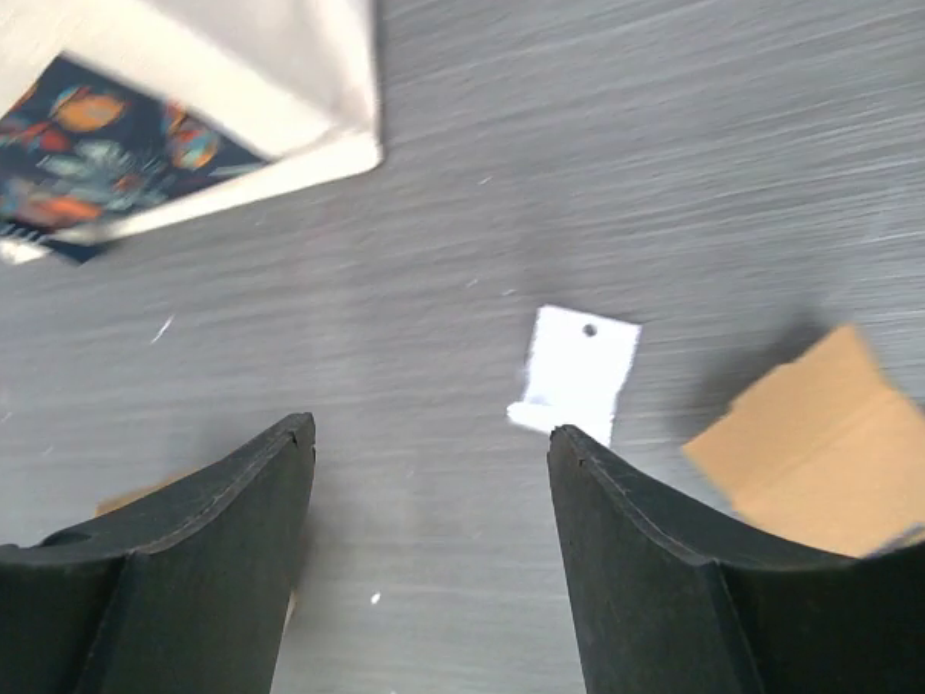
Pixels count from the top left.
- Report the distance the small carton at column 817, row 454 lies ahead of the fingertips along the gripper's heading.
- Around 6.3 cm.
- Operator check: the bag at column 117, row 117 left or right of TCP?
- Left.
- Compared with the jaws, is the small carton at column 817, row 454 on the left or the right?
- Right.
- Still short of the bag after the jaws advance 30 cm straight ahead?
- Nope.
